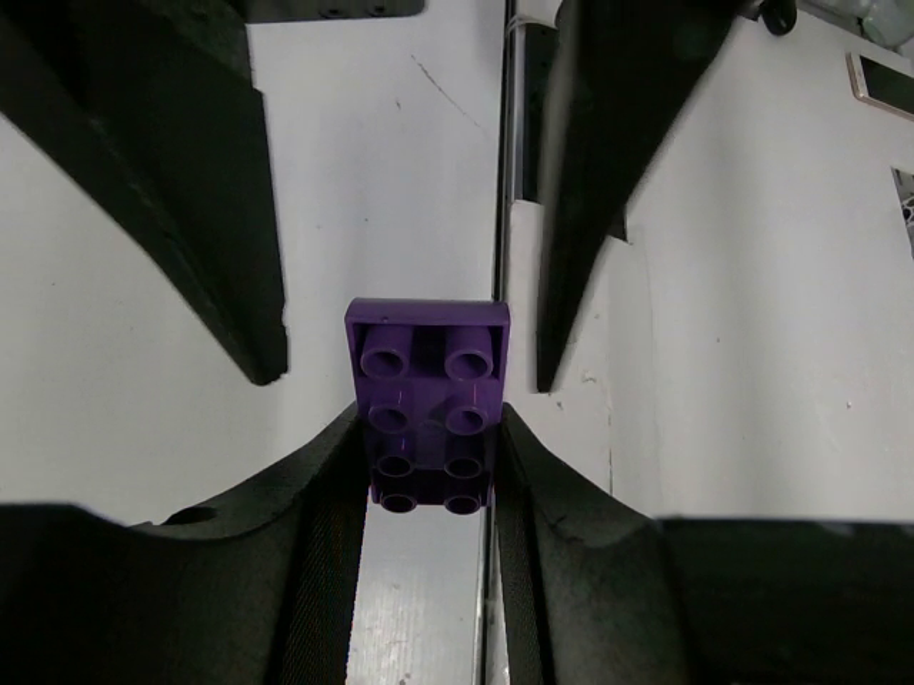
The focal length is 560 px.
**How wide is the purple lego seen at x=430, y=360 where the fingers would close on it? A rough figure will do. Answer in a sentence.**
The width of the purple lego seen at x=430, y=360 is 3 centimeters.

